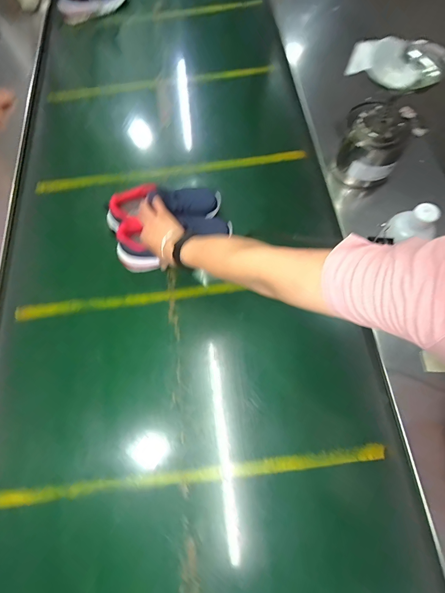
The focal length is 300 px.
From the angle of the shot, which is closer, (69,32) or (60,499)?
(60,499)

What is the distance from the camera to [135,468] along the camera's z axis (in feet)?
1.78

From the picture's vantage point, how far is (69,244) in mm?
787

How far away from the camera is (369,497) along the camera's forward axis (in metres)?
0.74

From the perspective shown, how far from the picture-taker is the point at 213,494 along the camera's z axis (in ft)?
1.74

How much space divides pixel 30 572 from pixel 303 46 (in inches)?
77.69

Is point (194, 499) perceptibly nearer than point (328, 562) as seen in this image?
Yes

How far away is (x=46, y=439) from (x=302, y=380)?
0.59 meters

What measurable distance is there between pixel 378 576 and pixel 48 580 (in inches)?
24.22

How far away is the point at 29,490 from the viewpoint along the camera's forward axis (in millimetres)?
550

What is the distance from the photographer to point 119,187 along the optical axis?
0.81 meters

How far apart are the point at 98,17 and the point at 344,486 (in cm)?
174.0

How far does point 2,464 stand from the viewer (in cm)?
56.9

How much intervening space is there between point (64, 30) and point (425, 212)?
1.42 metres

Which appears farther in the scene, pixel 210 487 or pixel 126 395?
pixel 126 395

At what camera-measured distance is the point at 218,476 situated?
0.54 metres

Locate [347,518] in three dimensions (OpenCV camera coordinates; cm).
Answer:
(28.7, 51.2, 68.4)

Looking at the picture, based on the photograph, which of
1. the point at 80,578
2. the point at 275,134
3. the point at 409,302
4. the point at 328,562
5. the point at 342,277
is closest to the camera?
the point at 409,302

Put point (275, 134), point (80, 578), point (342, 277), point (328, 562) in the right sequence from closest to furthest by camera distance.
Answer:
point (342, 277) → point (80, 578) → point (328, 562) → point (275, 134)

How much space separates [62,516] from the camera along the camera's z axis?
528 mm

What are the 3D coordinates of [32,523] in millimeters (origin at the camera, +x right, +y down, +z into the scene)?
(-332, 396, 528)

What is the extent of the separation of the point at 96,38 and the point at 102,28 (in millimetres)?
43

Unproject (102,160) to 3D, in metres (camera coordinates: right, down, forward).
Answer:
(-0.446, -0.504, 1.113)
